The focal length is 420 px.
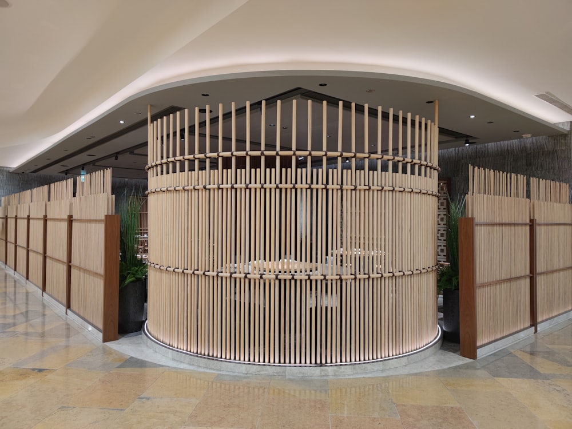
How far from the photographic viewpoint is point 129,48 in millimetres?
4508

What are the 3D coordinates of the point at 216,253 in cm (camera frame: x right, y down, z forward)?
(-62, 34, 369)

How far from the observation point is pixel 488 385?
11.2 feet

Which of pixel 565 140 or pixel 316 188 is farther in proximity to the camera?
pixel 565 140

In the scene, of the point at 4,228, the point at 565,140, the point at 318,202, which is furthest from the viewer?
the point at 4,228

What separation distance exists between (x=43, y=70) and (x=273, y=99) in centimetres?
285

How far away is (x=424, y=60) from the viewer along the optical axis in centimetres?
448

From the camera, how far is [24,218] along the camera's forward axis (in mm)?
8648

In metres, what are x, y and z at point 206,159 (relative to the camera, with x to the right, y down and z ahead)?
(-0.73, -0.51, 3.86)

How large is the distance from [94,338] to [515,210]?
4890 mm

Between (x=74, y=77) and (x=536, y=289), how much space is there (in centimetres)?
627

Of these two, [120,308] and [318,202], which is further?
[120,308]

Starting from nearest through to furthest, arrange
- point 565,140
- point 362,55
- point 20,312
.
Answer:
point 362,55 < point 20,312 < point 565,140

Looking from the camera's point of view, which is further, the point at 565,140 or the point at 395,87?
the point at 565,140

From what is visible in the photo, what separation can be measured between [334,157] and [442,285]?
6.93 feet

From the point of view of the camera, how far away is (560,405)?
3.07 meters

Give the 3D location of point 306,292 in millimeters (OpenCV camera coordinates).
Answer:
(177, 658, 3535)

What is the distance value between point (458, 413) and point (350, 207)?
174cm

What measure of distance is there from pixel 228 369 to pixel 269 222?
1.33 m

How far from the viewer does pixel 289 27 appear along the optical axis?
3717mm

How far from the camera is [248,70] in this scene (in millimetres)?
4438

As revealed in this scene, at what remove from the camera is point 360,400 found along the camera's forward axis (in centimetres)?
310

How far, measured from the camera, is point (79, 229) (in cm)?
530
